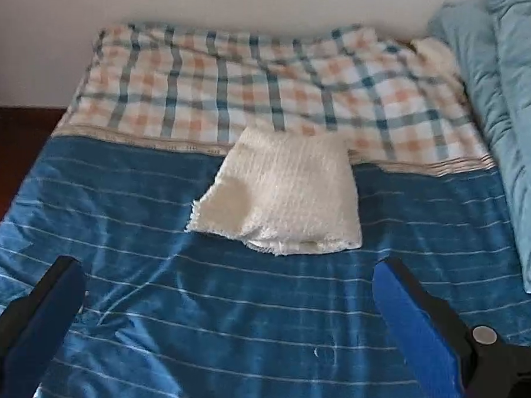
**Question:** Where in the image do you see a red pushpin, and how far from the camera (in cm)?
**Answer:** The camera can't see the red pushpin from here.

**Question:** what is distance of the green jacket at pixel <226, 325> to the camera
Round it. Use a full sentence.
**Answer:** I can't tell, because I don't see any green jacket.

**Question:** Find the checked sheet. Give the pixel, then the depth in cm.
**Answer:** <254, 84>, 96 cm

